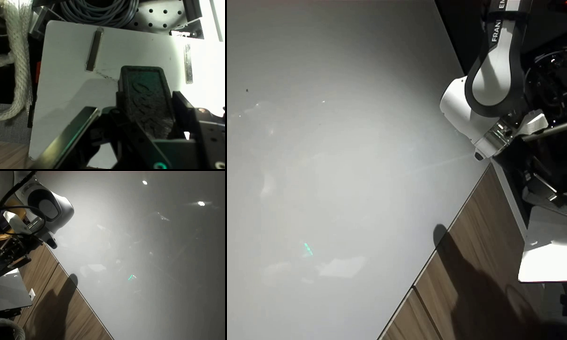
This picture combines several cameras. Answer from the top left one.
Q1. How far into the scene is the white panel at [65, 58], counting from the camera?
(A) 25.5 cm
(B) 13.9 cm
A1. A

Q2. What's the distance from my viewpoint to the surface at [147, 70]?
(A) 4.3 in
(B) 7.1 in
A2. B

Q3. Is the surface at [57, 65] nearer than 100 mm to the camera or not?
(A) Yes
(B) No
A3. B

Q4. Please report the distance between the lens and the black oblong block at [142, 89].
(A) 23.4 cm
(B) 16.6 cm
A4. B

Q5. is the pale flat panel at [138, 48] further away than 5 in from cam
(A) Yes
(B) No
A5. A

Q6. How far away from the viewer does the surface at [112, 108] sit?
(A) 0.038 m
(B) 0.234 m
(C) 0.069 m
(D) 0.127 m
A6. D

